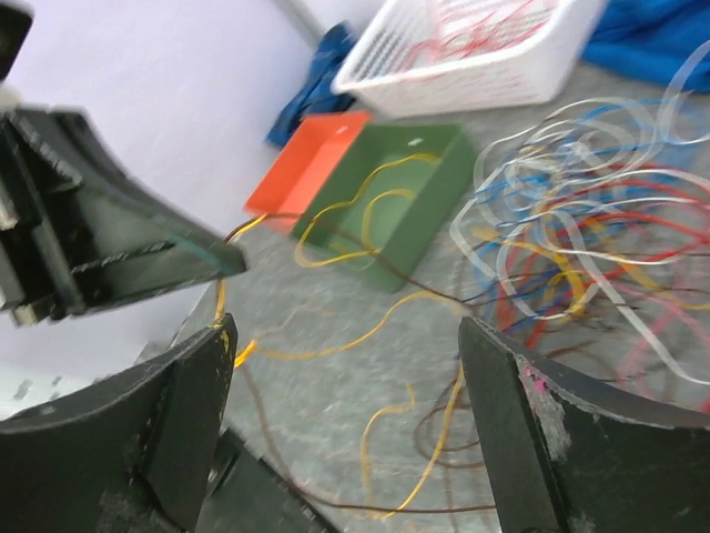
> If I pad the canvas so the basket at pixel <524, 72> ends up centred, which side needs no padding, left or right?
left
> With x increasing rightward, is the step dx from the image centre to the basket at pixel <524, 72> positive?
yes
